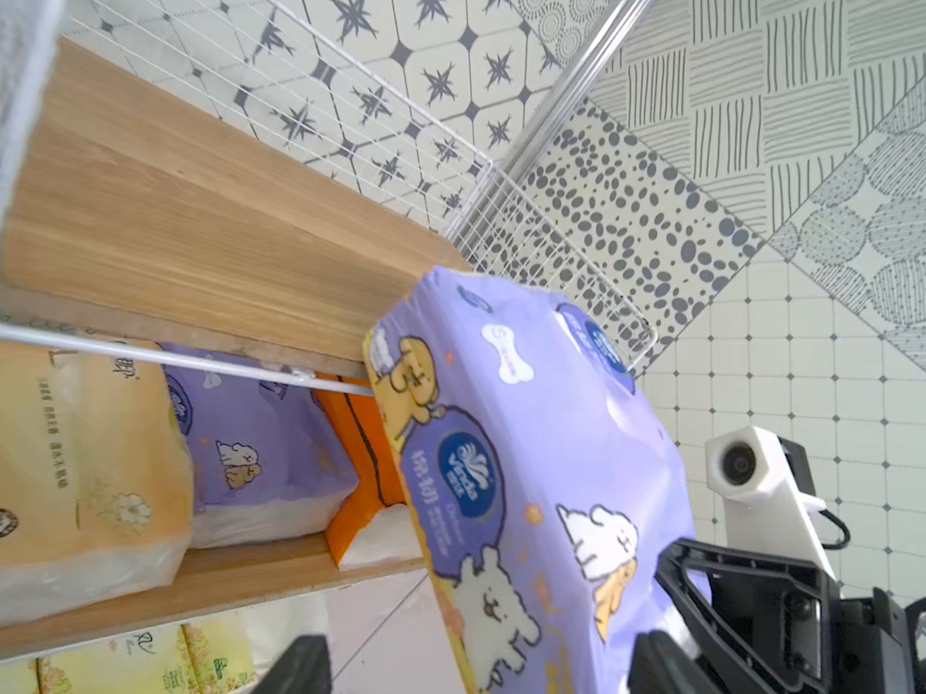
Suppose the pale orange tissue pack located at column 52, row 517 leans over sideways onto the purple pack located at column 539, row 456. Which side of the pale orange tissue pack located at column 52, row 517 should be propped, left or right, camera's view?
right
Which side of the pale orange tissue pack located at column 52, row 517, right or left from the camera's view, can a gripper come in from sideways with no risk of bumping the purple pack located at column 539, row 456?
left
